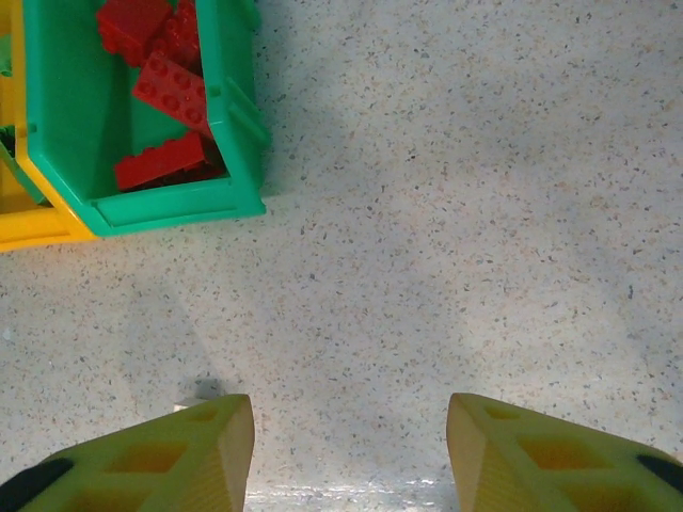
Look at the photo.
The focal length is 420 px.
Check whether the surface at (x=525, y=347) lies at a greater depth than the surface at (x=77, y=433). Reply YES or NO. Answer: NO.
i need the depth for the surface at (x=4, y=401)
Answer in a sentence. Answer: The depth is 32.3cm.
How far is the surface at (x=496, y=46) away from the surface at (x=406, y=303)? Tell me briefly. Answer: Around 17.5cm.
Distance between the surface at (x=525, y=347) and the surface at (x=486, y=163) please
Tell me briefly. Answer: Approximately 11.6cm.
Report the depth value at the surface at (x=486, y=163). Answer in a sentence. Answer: It's roughly 26.3cm from the lens.
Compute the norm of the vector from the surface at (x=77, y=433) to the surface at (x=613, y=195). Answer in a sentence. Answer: It comes to 40.1cm.
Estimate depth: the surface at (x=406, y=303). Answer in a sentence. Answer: The camera is 26.7cm from the surface at (x=406, y=303).
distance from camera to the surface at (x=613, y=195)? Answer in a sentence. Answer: The surface at (x=613, y=195) sits about 24.7cm away.
